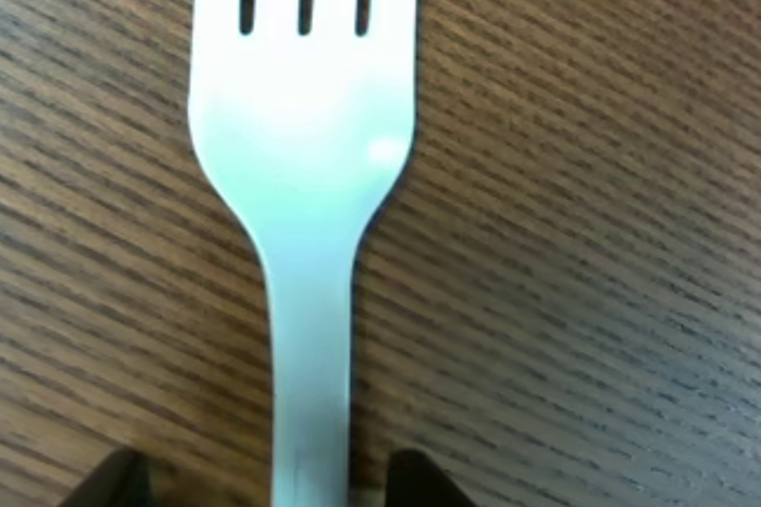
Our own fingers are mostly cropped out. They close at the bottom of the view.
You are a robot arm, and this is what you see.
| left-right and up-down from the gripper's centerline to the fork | Right 0.4 centimeters / up 4.4 centimeters. |
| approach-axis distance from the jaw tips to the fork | 2.2 centimeters. |
